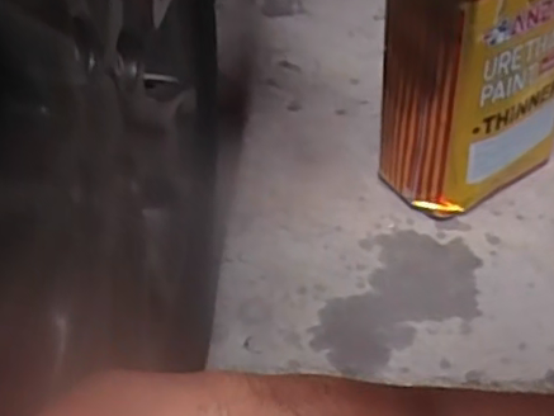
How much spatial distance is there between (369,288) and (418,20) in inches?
9.31

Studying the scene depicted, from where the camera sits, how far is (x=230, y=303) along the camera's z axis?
0.68 metres

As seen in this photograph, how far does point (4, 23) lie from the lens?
32.4 cm

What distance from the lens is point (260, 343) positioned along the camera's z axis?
0.65 metres

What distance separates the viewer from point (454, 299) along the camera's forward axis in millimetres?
662

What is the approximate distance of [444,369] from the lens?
617 mm

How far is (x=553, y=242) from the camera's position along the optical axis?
703 mm

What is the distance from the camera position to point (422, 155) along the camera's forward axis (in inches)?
27.74

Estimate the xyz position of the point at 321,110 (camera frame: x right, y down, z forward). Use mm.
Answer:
(52, -111, 879)

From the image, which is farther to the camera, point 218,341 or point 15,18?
point 218,341

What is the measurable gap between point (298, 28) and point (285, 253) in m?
0.41

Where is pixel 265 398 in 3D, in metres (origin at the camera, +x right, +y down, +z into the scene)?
(-0.003, 0.050, 0.191)

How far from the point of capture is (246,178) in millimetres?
781

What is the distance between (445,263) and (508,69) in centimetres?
18.2

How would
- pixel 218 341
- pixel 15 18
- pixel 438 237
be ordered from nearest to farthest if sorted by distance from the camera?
1. pixel 15 18
2. pixel 218 341
3. pixel 438 237

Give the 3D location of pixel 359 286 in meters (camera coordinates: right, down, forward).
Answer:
(0.076, 0.073, 0.688)

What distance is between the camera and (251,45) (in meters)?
0.96

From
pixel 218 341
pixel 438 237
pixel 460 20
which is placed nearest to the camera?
pixel 460 20

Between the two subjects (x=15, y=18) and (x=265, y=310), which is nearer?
(x=15, y=18)

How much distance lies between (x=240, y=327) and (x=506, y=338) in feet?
0.76

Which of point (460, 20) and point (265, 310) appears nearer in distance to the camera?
point (460, 20)

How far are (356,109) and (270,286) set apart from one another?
276mm

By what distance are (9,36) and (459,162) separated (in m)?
0.46
